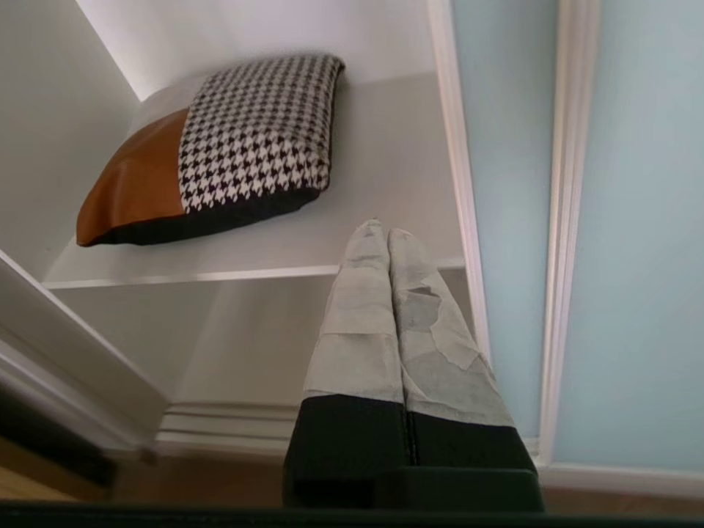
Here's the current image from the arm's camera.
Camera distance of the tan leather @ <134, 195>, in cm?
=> roughly 69.4 centimetres
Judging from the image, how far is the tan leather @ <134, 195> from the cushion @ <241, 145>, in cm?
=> roughly 17.9 centimetres
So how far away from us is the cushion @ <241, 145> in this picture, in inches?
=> roughly 26.1 inches
